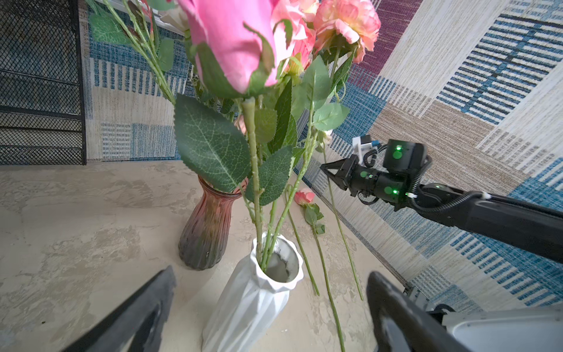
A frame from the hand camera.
image from the wrist: is it up or down to get on the rose located at (x=347, y=17)
Reply in plain English. Should be up.
image from the wrist: is it up or down to get on the white vase located at (x=253, y=299)
Reply in plain English. Should be down.
Give me the side offset to the rose located at (x=347, y=17), measured from the fingertips. Reply in plain English. I'd say 3.0 inches right.
How far is the white vase located at (x=253, y=299) in front of your fingers, counting only the direction they point? Reply in plain English. 3.2 inches along the approach axis.
Is the white vase located at (x=253, y=299) sitting left or right of the fingertips? Reply in plain English. Left, judging by the image.
